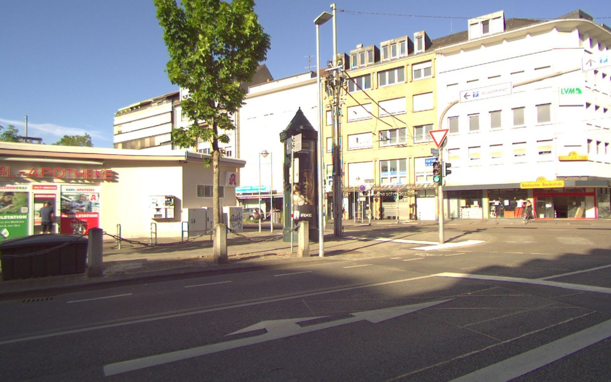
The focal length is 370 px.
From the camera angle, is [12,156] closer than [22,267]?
No

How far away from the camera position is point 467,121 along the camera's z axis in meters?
40.6

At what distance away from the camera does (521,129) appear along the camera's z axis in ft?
112

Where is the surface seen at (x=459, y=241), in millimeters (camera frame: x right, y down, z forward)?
(6154, 1927, 15169)

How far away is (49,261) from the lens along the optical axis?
25.7ft

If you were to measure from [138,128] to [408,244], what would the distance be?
60494mm

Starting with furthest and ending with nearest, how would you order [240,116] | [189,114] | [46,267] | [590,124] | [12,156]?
[240,116]
[590,124]
[12,156]
[189,114]
[46,267]

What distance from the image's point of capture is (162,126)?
60.1m

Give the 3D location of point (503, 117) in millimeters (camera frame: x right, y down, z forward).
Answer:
(17996, -6423, 34800)

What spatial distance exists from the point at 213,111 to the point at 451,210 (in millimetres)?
31843

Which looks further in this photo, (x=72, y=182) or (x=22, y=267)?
(x=72, y=182)

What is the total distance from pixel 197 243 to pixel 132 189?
5.41 m

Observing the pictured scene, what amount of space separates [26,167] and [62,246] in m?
10.1

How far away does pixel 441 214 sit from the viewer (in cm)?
3292

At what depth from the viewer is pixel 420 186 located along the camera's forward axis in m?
37.2

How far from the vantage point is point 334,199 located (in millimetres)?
17743

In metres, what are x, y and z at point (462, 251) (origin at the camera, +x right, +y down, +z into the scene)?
(5.00, 1.85, 12.08)

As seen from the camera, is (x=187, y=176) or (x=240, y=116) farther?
(x=240, y=116)

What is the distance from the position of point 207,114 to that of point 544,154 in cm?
3302

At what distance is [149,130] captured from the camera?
203 feet

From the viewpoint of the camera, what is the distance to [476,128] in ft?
119

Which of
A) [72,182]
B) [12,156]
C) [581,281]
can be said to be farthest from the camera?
[72,182]

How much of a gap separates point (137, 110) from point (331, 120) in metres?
56.3
